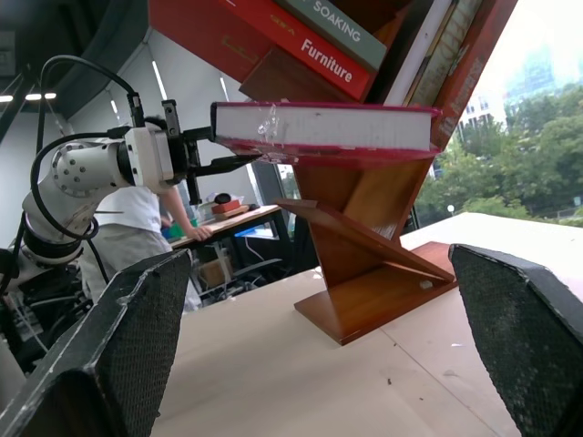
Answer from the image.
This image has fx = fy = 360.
The estimated depth of point (383, 331) from the camera is 42.6 cm.
The z-distance from the camera to point (100, 160) is 36.6 cm.
The Euclidean distance from point (331, 243) to point (408, 350) measures 23.3 cm.
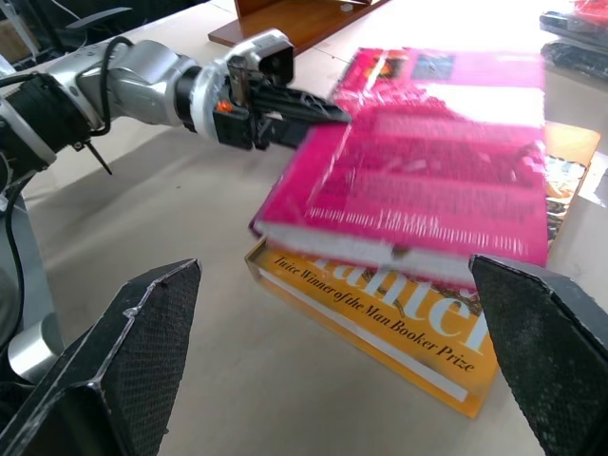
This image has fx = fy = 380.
The estimated depth of point (394, 20) from the camera is 47.3 cm.
The z-distance from the camera to point (467, 37) is 41.5 cm.
The Euclidean distance from point (556, 173) to point (201, 161) measures 28.1 cm.
